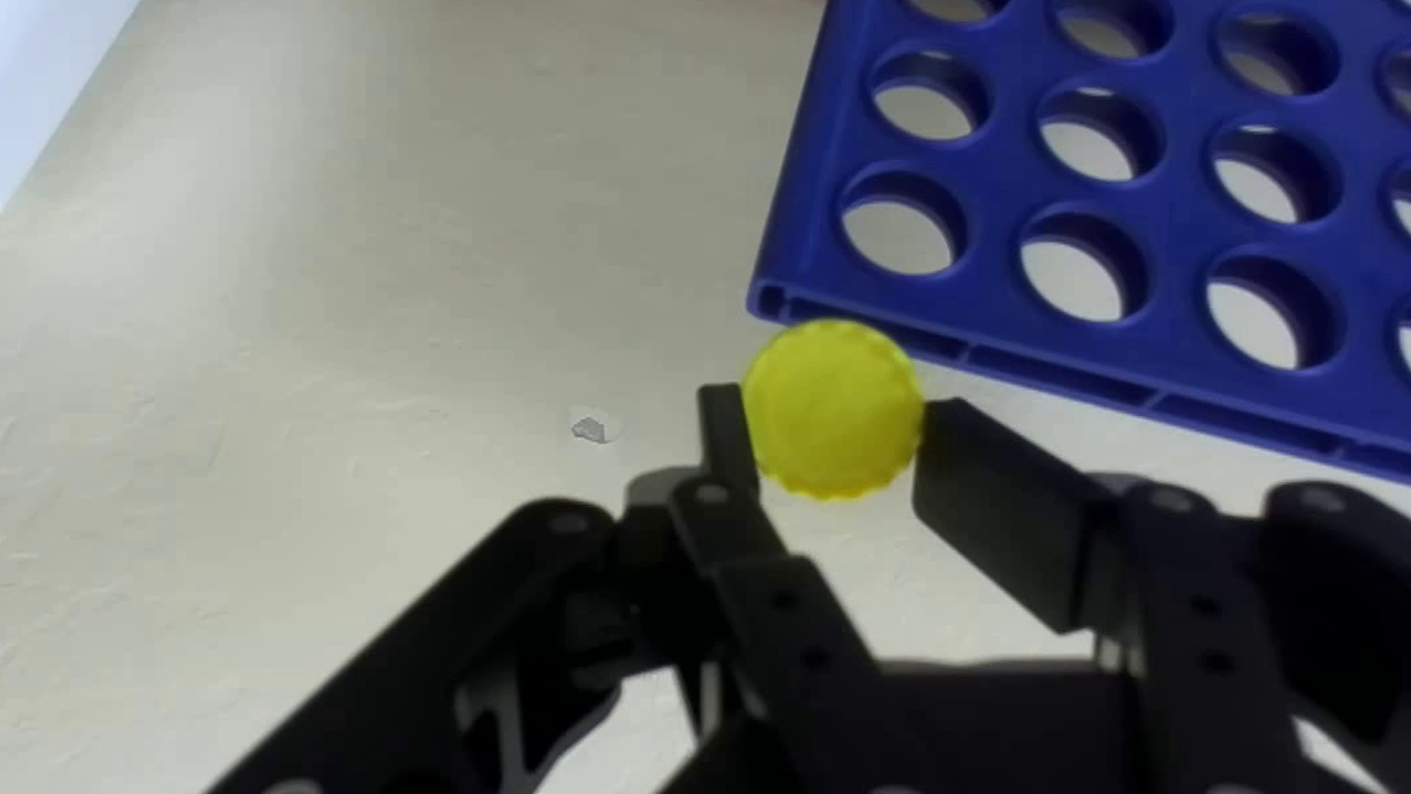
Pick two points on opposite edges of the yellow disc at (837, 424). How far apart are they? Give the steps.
True span ≈ 3.0 cm
Edges: (816, 321), (853, 495)
Span in pixels = √((853 − 816)² + (495 − 321)²) = 178 px
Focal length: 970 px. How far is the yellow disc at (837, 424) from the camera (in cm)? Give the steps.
Depth = focal length × true span / span in pixels = 970 × 3.0 / 178 = 16.3 cm
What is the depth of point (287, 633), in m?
0.32
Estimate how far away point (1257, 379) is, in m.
0.18
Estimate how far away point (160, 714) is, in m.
0.31
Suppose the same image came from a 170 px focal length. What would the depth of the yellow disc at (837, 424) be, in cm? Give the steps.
Depth = focal length × true span / span in pixels = 170 × 3.0 / 178 = 2.9 cm
